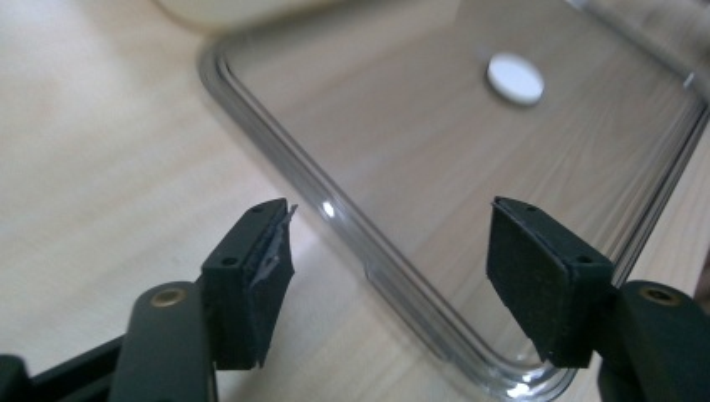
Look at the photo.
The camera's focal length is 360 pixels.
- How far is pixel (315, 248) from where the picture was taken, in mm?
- 138 millimeters
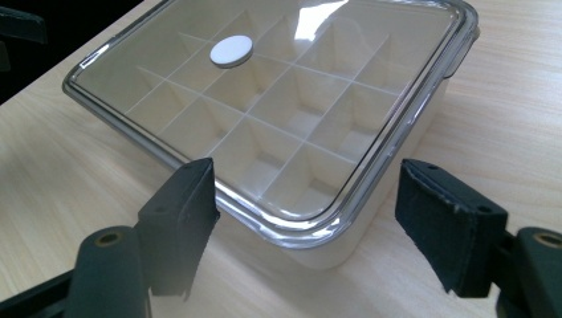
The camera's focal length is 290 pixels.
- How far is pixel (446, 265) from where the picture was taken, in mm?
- 75 millimeters
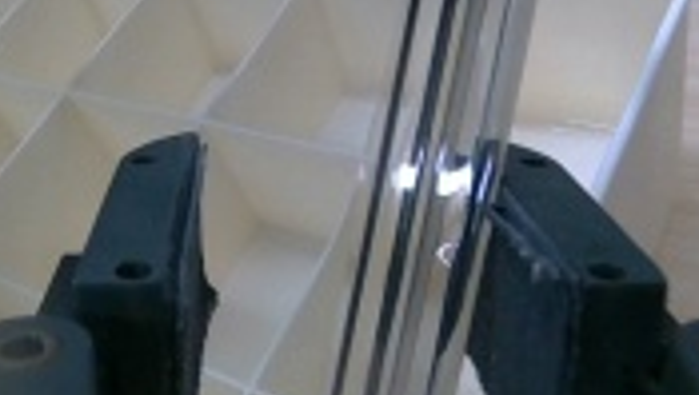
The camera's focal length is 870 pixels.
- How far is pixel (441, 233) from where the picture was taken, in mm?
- 89 millimeters
